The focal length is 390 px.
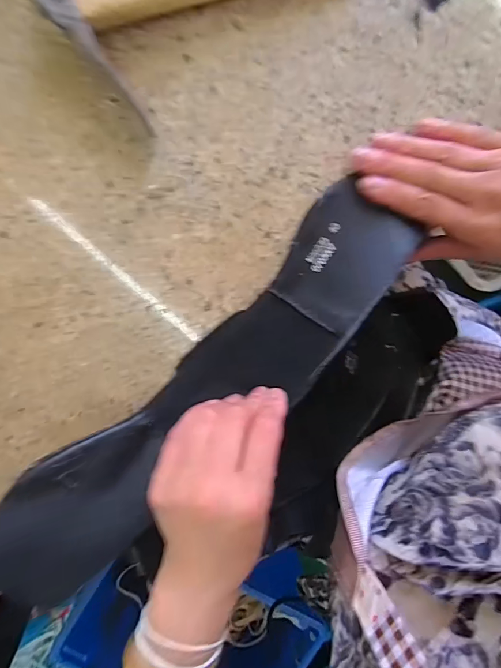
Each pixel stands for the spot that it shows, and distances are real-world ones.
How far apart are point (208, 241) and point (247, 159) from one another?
59mm

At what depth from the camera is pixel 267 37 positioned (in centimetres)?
24.3

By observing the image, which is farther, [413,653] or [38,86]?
[38,86]

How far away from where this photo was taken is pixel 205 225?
26.3 cm

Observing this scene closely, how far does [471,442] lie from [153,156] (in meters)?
0.274

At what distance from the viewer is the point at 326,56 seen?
245 mm

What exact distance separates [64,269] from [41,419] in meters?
0.104

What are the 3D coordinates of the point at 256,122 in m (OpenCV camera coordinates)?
(0.005, -0.138, 0.251)

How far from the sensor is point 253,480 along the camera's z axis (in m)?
0.213

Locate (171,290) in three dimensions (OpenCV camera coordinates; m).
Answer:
(-0.052, -0.030, 0.270)

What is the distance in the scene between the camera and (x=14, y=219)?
264 mm

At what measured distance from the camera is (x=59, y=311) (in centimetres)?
27.3

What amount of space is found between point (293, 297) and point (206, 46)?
0.167 m

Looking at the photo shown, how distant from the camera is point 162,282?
26.9cm

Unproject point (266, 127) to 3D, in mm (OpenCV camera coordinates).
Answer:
(12, -135, 252)

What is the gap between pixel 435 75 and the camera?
24.4cm

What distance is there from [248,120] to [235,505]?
0.234m

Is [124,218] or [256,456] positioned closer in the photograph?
[256,456]

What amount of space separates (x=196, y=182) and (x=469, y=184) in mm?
175

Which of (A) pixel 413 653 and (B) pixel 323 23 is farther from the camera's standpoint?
(B) pixel 323 23

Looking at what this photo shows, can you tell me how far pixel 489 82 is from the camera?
24.2 cm
